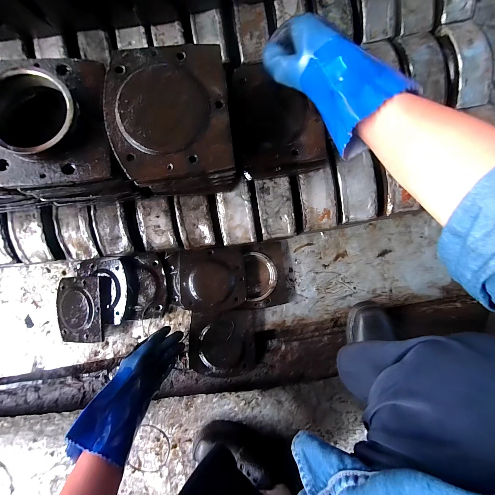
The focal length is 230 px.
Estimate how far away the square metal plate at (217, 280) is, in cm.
54.4
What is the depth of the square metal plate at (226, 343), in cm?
53.6
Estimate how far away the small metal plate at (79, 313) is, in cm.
56.1
